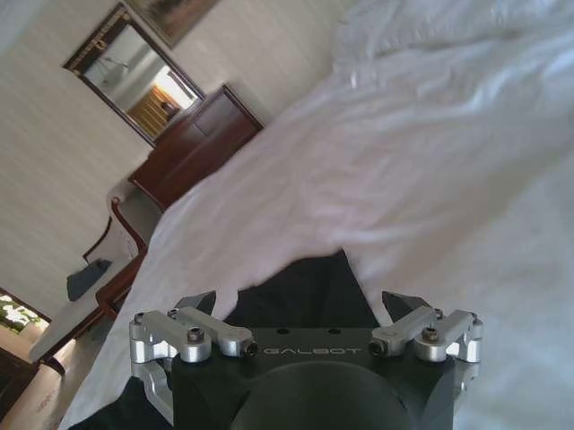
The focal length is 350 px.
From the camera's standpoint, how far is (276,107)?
10.606 ft

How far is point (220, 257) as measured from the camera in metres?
0.71

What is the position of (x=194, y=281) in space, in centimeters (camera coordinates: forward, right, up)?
(70.8, -17.8, -13.2)

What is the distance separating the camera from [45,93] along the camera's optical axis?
117.60 inches

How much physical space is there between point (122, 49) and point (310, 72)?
1.61m

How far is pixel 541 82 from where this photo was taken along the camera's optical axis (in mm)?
393

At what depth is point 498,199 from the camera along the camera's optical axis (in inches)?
12.70

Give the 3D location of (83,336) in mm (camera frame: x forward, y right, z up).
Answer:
(3740, -2136, -1291)

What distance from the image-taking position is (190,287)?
2.294 ft

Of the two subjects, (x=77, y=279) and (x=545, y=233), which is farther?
(x=77, y=279)

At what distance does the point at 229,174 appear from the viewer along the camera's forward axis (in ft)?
3.98

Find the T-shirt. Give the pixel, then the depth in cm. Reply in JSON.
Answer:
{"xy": [295, 291], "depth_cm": 45.2}

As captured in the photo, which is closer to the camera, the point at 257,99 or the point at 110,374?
the point at 110,374

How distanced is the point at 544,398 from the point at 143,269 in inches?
44.58

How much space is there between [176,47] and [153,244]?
2.29m

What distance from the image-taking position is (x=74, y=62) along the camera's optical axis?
2860 mm

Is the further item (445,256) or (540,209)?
(445,256)

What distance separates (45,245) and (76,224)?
0.40m
